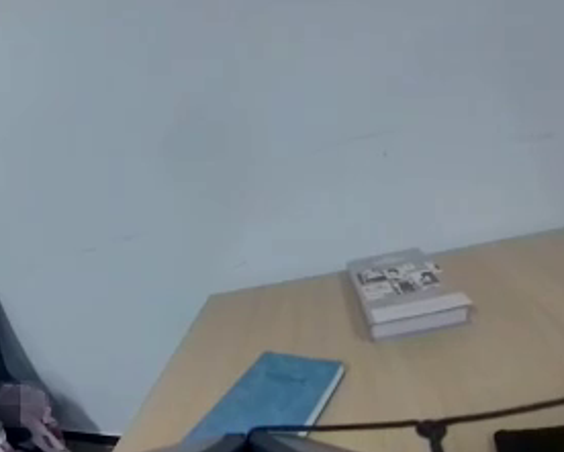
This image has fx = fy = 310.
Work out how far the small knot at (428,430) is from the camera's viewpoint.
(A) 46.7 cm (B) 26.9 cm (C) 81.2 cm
B
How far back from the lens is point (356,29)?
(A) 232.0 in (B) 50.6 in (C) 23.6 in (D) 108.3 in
C
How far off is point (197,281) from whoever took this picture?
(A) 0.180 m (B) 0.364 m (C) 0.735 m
C
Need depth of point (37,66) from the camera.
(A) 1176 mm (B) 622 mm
B
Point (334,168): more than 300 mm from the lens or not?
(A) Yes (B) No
A
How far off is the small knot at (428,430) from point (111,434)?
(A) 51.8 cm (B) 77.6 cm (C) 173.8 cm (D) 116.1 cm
D
